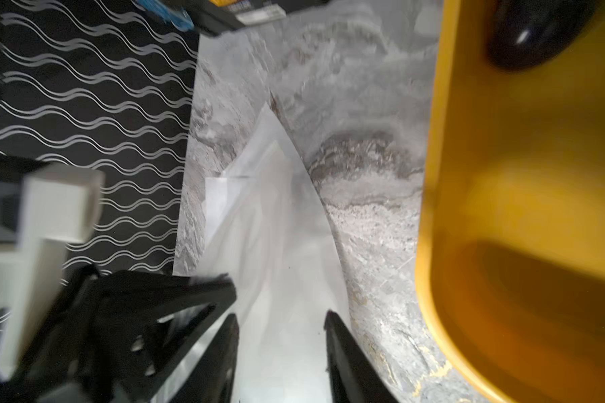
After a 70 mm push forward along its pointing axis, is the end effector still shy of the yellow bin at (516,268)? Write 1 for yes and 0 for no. 0
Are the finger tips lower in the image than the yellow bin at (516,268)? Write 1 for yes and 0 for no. 1
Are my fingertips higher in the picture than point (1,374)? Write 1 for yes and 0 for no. 1
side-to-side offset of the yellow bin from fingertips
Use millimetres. 147 mm to the right
